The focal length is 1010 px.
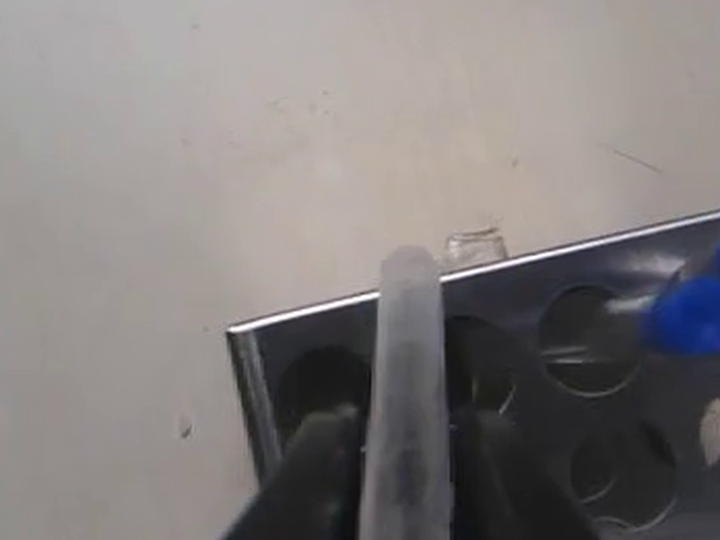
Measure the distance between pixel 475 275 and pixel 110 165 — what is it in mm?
129

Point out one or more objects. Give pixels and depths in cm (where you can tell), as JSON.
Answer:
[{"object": "rack", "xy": [246, 386], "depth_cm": 18.7}, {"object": "blue-capped tube", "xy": [407, 448]}]

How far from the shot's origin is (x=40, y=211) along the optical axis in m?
0.28

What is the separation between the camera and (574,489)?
0.623 feet

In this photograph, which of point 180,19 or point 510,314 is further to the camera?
point 180,19

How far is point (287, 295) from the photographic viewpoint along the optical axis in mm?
275

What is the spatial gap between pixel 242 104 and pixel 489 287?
119 mm

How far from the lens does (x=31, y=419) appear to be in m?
0.27

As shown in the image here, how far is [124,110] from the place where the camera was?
0.917 ft

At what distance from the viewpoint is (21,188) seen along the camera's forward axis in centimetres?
27.6

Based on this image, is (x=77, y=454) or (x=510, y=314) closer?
(x=510, y=314)

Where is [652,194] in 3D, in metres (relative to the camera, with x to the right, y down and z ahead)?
(0.083, -0.021, 0.283)

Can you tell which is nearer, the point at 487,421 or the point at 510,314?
the point at 487,421

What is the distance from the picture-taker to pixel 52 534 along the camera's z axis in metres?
0.27

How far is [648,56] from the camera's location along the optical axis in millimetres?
288

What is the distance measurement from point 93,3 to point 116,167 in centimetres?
4.7

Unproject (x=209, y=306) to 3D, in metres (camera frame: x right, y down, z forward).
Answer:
(-0.040, 0.009, 0.275)

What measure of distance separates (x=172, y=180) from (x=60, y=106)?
1.42 inches
